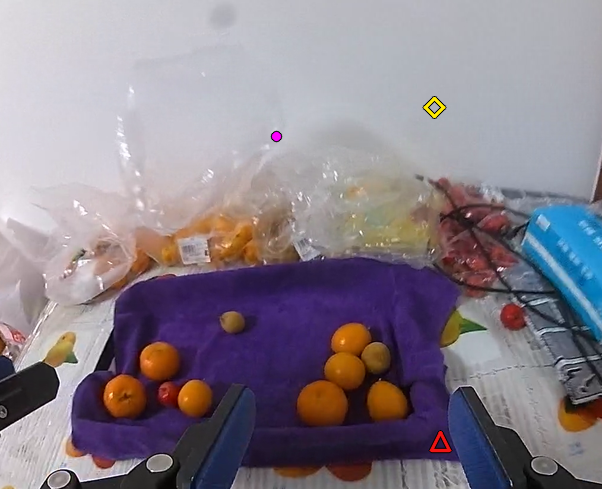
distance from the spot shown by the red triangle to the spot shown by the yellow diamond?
419 mm
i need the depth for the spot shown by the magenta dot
350 mm
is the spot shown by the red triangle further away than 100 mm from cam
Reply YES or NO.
YES
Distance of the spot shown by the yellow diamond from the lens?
461 mm
